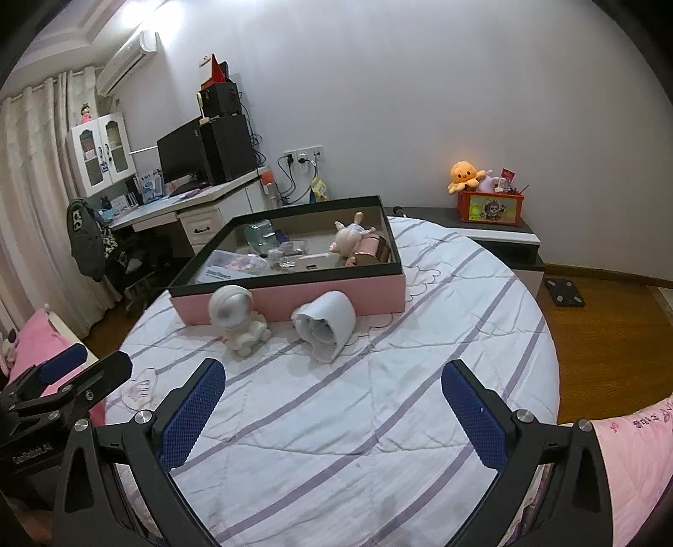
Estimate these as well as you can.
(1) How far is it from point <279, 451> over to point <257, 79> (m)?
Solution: 1.704 metres
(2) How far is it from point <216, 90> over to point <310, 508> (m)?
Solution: 1.566 metres
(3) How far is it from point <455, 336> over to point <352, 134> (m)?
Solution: 1.328 metres
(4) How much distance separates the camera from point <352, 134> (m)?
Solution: 1.223 metres
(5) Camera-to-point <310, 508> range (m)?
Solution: 0.122 metres
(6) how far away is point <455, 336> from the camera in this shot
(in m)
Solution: 0.223 metres
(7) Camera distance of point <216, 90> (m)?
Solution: 0.966 metres
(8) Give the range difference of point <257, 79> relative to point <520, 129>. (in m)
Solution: 0.230 metres
